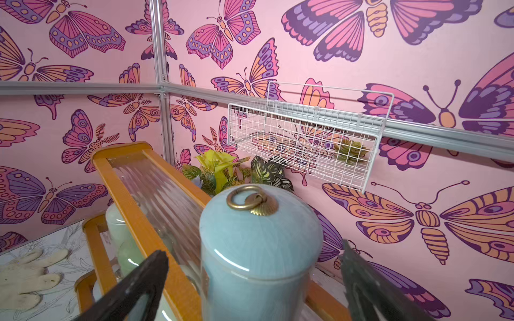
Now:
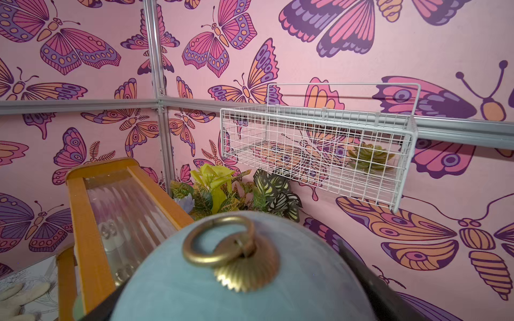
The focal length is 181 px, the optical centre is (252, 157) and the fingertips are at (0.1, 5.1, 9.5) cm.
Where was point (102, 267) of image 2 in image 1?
[146, 225]
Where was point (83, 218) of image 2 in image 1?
[119, 190]
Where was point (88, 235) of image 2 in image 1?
[127, 202]
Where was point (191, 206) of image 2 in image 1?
[200, 186]
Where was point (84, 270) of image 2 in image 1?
[134, 227]
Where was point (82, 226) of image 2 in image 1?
[120, 196]
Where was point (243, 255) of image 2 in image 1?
[262, 201]
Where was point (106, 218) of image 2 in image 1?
[134, 192]
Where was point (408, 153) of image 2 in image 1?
[374, 152]
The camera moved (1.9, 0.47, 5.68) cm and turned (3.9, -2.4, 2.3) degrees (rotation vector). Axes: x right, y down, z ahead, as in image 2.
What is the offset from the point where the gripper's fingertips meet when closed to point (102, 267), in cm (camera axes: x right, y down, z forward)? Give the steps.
In image 1: (146, 225)
Lens distortion: small
With the camera's turn undone = (146, 225) rotated by (-3.9, 2.4, -2.3) degrees = (156, 242)
Disparity in x = 156 - 102 = 54 px
Pixels from centre = 156 - 252 = -96 px
Depth = (focal length * move right - pixels from centre * move ahead) / disparity = (181 * 1.9 - (-96) * 5.68) / 54 = (343.9 - (-545.28)) / 54 = 889.18 / 54 = 16.5 cm
Right of the camera ≈ -13.7 cm
Down from the camera ≈ 9.4 cm
Offset = (right, down, depth) - fingertips = (-13.7, 9.4, 16.5) - (0.1, 5.1, 9.5) = (-13.8, 4.3, 7.0) cm
Between the fingers? no
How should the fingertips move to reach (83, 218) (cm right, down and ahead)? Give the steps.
In image 1: (119, 190)
Lens distortion: small
With the camera's turn undone = (119, 190) rotated by (-3.9, 2.4, -2.3) degrees = (130, 207)
Disparity in x = 130 - 83 = 47 px
Pixels from centre = 130 - 252 = -122 px
Depth = (focal length * move right - pixels from centre * move ahead) / disparity = (181 * 1.9 - (-122) * 5.68) / 47 = (343.9 - (-692.96)) / 47 = 1036.86 / 47 = 22.1 cm
Right of the camera ≈ -20.7 cm
Down from the camera ≈ 7.0 cm
Offset = (right, down, depth) - fingertips = (-20.7, 7.0, 22.1) - (0.1, 5.1, 9.5) = (-20.8, 1.9, 12.6) cm
Between the fingers? no
